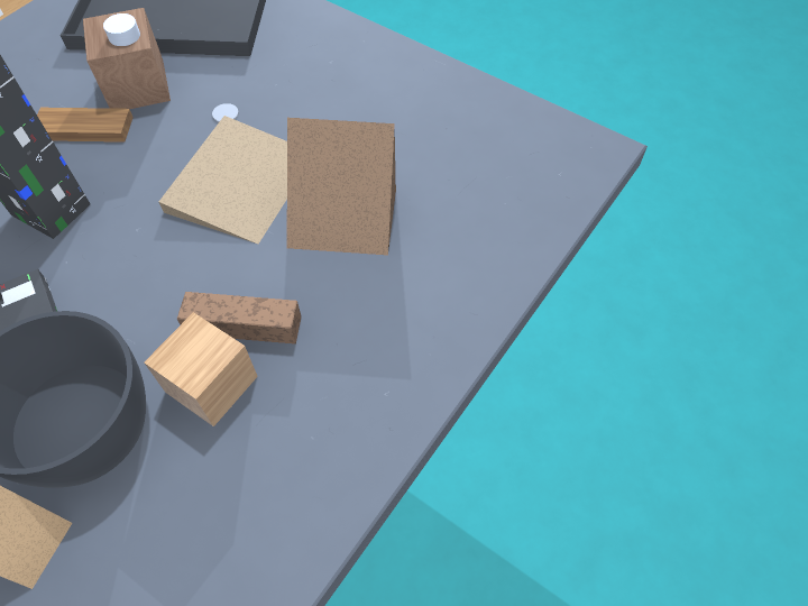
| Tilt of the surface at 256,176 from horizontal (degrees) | 9 degrees |
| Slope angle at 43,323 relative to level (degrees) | 87 degrees |
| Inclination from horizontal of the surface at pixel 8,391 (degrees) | 76 degrees |
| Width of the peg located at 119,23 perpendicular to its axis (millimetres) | 29mm |
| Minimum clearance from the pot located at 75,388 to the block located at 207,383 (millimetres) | 5mm |
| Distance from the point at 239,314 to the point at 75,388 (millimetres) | 134mm |
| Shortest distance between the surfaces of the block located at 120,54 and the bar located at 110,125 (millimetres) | 6mm |
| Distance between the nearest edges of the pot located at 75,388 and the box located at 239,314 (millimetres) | 43mm |
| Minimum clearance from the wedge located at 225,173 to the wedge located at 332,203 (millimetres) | 4mm |
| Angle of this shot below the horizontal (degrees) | 58 degrees |
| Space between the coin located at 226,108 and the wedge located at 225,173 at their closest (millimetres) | 6mm |
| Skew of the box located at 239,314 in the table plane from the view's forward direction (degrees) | 84 degrees |
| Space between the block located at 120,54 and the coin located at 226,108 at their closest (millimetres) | 48mm |
